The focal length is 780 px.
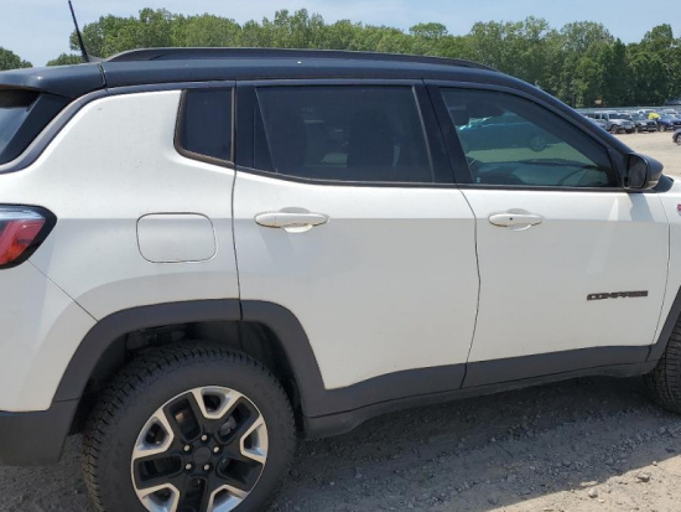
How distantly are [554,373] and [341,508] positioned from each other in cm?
124

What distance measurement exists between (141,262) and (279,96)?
941 mm

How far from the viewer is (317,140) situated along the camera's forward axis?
326cm

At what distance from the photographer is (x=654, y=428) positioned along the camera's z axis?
424cm

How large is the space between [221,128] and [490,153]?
1.32 m

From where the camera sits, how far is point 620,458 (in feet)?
12.8

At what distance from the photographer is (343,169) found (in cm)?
328

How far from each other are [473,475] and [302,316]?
128cm

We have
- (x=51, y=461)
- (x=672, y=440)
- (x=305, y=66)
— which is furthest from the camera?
(x=672, y=440)

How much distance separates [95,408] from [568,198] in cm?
233

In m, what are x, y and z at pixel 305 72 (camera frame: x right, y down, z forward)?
(-0.15, -0.77, 3.32)

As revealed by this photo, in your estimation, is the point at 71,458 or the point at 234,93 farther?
the point at 71,458

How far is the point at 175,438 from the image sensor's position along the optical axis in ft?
9.54

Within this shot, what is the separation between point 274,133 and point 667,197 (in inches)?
84.3

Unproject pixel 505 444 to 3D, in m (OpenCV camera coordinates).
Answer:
(0.85, 0.97, 4.03)

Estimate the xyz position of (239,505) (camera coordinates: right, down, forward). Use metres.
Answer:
(-0.40, 0.99, 3.07)

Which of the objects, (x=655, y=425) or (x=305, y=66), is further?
(x=655, y=425)

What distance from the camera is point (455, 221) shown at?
11.1 ft

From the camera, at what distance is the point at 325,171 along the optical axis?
3232 millimetres

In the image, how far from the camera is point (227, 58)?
10.7ft

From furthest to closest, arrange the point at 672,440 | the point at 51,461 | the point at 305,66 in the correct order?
the point at 672,440 > the point at 305,66 > the point at 51,461

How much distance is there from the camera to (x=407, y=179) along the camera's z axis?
3402 mm

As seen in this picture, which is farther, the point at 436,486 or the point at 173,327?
the point at 436,486
